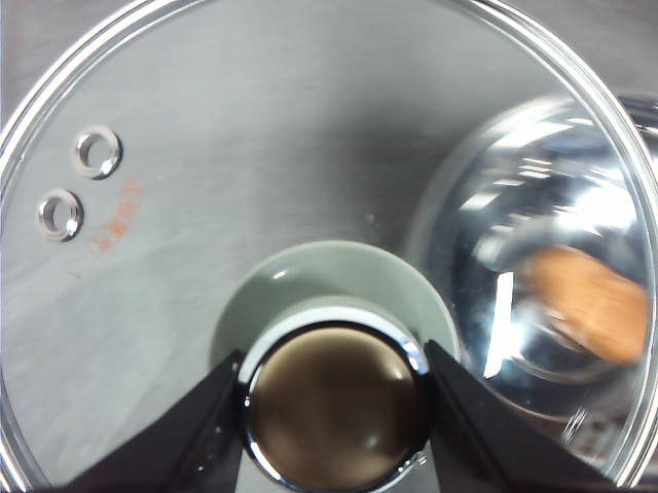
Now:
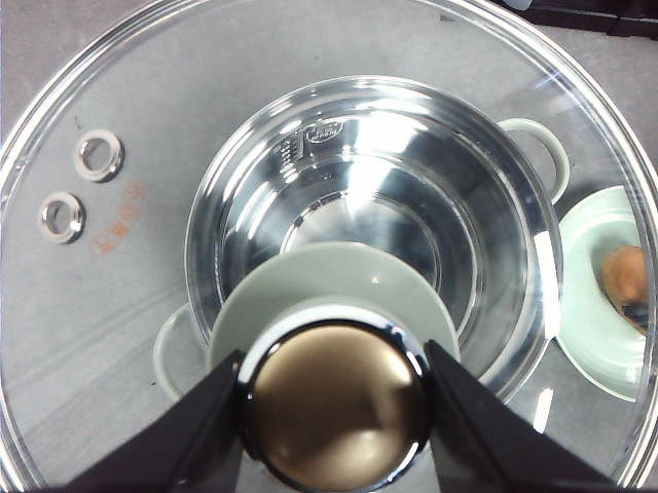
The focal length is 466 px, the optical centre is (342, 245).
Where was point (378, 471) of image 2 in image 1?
moved
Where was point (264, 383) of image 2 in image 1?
moved
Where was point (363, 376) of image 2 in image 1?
moved
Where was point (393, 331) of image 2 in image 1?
moved
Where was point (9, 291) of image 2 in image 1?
[220, 220]
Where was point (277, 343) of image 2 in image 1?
moved
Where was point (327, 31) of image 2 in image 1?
[576, 39]
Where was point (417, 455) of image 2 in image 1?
on the gripper
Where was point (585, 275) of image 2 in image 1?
out of view
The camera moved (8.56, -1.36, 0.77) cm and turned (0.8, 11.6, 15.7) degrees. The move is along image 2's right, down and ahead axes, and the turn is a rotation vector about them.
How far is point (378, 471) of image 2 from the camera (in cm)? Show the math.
Match in image 1: it moved, so can't triangulate
Depth: about 9.7 cm
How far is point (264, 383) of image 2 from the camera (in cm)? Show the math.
Match in image 1: it moved, so can't triangulate
Depth: about 9.6 cm
